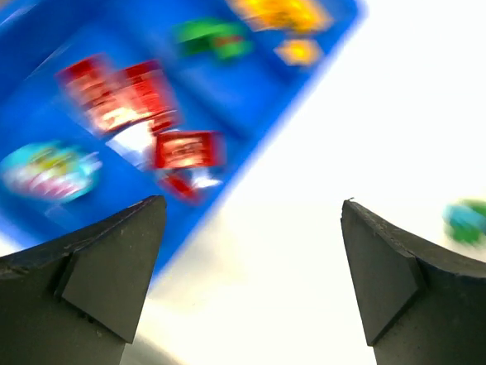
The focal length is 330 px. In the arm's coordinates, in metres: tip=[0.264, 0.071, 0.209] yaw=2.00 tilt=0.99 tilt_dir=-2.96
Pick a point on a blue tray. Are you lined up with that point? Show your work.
Blue tray: pixel (81, 12)
Going straight down, the gripper lands at: (204, 198)
Offset right in the image ≈ -0.102 m
Offset up in the image ≈ 0.159 m
Image right, in the arm's axes = (cos(yaw), sin(yaw)) = (cos(2.00), sin(2.00)) = (-0.416, 0.909)
Image up, in the arm's axes = (-sin(yaw), cos(yaw)) = (-0.909, -0.416)
Move = offset right · image right + offset up · image up = -0.102 · (-0.416, 0.909) + 0.159 · (-0.909, -0.416) = (-0.102, -0.159) m
New position = tip + move = (0.264, 0.071) + (-0.102, -0.159) = (0.162, -0.088) m
Distance to move = √((-0.102)² + (-0.159)²) = 0.189 m
Lined up (within 0.02 m)? 0.189 ≥ 0.02, so no
